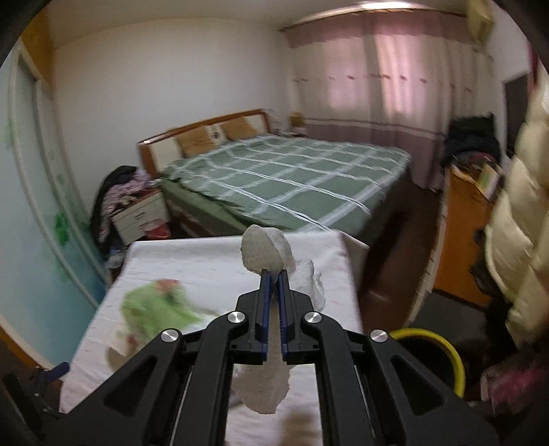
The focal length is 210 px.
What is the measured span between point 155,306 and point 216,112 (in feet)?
9.17

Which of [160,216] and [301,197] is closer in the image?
[301,197]

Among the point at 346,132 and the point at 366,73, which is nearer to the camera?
the point at 366,73

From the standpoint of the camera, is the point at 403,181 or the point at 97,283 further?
the point at 403,181

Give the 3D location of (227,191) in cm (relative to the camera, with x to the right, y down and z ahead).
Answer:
(-29.7, -22.0, 136.5)

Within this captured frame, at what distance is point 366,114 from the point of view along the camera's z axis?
8.066 ft

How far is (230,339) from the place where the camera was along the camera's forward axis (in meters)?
0.07

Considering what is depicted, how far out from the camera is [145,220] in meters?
1.88

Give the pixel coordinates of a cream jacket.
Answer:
(522, 223)

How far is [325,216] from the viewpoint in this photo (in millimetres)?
940

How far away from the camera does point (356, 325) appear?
0.31 meters

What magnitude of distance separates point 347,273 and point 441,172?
8.705ft

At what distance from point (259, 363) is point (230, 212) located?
1.14 metres

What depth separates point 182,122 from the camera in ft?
7.31

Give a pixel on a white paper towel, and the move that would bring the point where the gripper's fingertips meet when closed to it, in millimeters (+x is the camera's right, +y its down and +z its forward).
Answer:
[266,250], offset (-5, -22, -11)

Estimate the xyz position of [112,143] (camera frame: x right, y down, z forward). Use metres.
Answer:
(-1.777, -0.899, 1.712)

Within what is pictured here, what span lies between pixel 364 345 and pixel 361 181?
1.32 m

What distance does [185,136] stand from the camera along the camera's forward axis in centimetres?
218.5

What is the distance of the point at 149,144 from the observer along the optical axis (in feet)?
6.46
